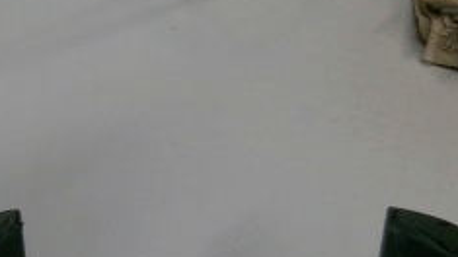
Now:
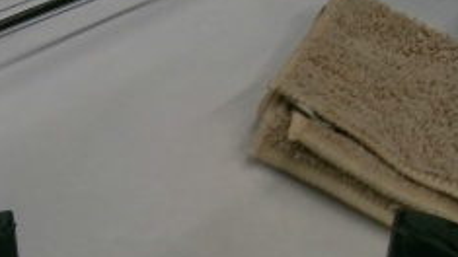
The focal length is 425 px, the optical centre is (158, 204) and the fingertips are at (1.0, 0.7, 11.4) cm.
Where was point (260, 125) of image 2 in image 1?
[430, 35]
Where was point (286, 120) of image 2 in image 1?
[456, 26]
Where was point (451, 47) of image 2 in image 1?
out of view
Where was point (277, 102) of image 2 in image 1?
[438, 11]
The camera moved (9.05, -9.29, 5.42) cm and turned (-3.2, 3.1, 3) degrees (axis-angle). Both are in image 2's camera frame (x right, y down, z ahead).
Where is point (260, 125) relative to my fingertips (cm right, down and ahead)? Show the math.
Match in image 1: (430, 35)
Lens distortion: small
Corrected for the turn = (430, 35) rotated by (3.2, -3.1, -3) degrees = (395, -1)
Parallax in x = 395 − 260 = 135 px
Pixels from centre = 395 − 158 = 237 px
Depth = (focal length × move right − pixels from centre × move ahead) ÷ parallax = (425 × 9.05 − 237 × 5.42) ÷ 135 = (3846.25 − 1284.54) ÷ 135 = 2561.71 ÷ 135 = 19.0 cm
Right of the camera = (x − centre x) × depth ÷ focal length = (260 − 158) × 19.0 ÷ 425 = 4.6 cm
Down from the camera = (y − centre y) × depth ÷ focal length = (125 − 204) × 19.0 ÷ 425 = -3.5 cm
Offset = (right, down, depth) − fingertips = (4.6, -3.5, 19.0) − (1.0, 0.7, 11.4) = (3.6, -4.2, 7.6) cm
Between the fingers? no
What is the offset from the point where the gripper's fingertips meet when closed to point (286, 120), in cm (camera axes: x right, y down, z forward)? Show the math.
Match in image 1: (456, 26)
Lens distortion: small
Corrected for the turn = (456, 26) rotated by (3.2, -3.1, -3) degrees = (420, -10)
Parallax in x = 420 − 286 = 134 px
Pixels from centre = 420 − 158 = 262 px
Depth = (focal length × move right − pixels from centre × move ahead) ÷ parallax = (425 × 9.05 − 262 × 5.42) ÷ 134 = (3846.25 − 1420.04) ÷ 134 = 2426.21 ÷ 134 = 18.1 cm
Right of the camera = (x − centre x) × depth ÷ focal length = (286 − 158) × 18.1 ÷ 425 = 5.5 cm
Down from the camera = (y − centre y) × depth ÷ focal length = (120 − 204) × 18.1 ÷ 425 = -3.6 cm
Offset = (right, down, depth) − fingertips = (5.5, -3.6, 18.1) − (1.0, 0.7, 11.4) = (4.5, -4.3, 6.7) cm
Between the fingers? no
